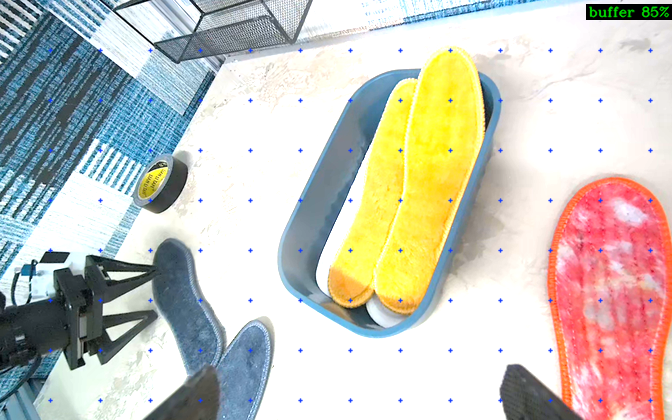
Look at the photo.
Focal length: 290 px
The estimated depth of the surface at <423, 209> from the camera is 27.9 cm.
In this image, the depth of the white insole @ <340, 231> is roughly 33.2 cm.
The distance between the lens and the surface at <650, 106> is 23.8 cm.
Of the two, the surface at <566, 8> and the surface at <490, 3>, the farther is the surface at <490, 3>.
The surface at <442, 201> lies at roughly 27.2 cm from the camera.
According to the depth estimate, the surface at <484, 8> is 40.6 cm from the camera.
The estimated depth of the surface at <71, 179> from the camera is 61.1 cm.
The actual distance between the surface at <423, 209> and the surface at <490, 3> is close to 32.0 cm.
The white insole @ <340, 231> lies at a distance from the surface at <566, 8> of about 35.1 cm.
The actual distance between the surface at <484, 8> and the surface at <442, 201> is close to 31.0 cm.
